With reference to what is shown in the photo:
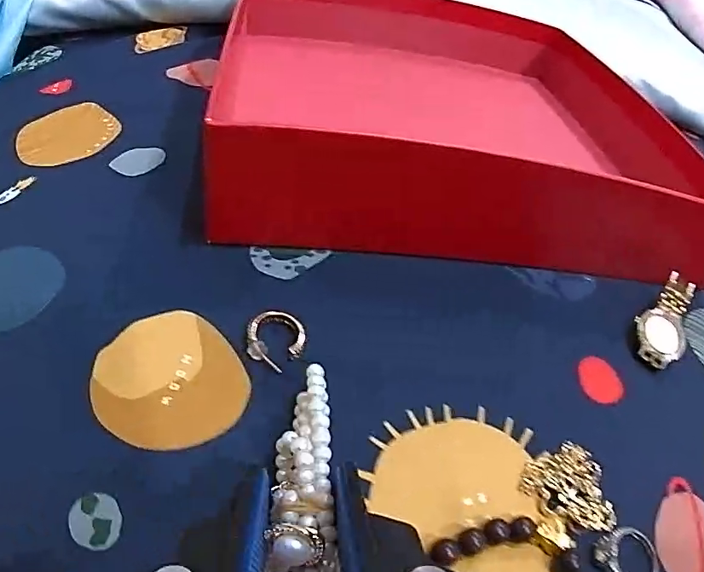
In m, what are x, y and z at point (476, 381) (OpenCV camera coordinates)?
(0.040, 0.029, 0.161)

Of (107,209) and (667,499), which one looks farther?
(107,209)

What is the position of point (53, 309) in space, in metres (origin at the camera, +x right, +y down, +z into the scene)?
(-0.096, 0.006, 0.149)

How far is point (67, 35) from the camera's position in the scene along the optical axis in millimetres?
329

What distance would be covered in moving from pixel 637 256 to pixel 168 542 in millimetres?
205

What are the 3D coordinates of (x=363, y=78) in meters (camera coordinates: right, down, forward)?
(0.009, -0.129, 0.310)

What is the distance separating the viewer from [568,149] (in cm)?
30.0

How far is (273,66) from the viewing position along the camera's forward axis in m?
0.30

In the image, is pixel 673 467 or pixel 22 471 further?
pixel 673 467

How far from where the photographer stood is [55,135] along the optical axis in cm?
22.2

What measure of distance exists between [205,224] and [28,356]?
0.243 ft

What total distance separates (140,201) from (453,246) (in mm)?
122

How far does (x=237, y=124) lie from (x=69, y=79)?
19.9 cm

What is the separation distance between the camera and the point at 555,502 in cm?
13.5

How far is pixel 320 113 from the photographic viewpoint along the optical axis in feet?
0.87

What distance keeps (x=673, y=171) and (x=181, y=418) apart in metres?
0.27

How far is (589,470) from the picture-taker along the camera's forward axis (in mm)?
144

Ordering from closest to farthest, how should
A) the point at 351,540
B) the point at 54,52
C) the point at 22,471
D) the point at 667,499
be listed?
the point at 351,540 → the point at 22,471 → the point at 667,499 → the point at 54,52

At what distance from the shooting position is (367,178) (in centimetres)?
16.6

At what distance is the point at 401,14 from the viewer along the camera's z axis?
342mm

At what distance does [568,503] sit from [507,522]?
0.078 ft

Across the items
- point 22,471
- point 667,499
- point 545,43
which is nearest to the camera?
point 22,471

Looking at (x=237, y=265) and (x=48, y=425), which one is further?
(x=237, y=265)
